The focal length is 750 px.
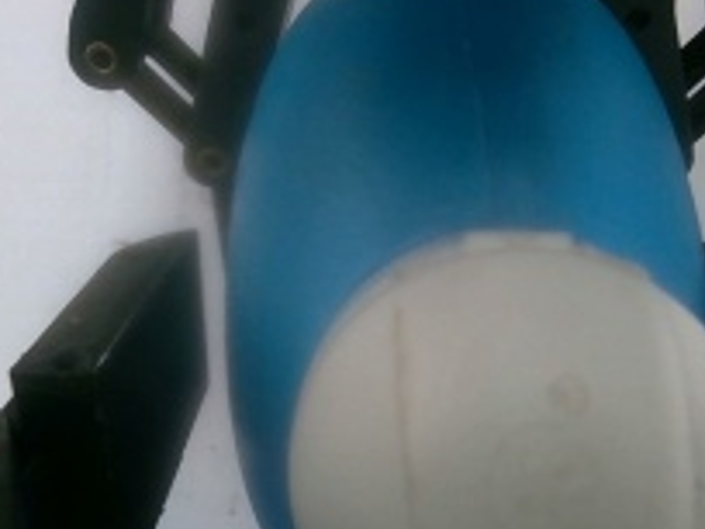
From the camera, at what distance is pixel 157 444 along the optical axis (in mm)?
84

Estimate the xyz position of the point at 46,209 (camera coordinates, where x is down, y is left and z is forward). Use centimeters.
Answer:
(-2.7, 15.1, 36.8)

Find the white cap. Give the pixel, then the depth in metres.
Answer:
(523,451), 0.048 metres

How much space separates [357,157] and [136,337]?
0.03 m

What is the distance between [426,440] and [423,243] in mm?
15

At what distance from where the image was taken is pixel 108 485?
72 mm

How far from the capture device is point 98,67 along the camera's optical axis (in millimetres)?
109

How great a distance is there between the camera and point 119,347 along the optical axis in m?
0.07

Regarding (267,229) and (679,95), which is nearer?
(267,229)

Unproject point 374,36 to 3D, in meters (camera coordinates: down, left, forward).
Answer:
(-0.021, -0.002, 0.069)

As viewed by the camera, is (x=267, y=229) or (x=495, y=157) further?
(x=267, y=229)

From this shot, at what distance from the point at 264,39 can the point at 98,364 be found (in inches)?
2.29

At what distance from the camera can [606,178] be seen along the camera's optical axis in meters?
0.06

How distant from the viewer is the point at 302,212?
7.5cm

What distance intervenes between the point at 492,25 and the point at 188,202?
30.8 centimetres

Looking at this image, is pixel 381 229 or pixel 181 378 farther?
pixel 181 378

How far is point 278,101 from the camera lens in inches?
2.92

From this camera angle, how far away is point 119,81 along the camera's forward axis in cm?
11.1
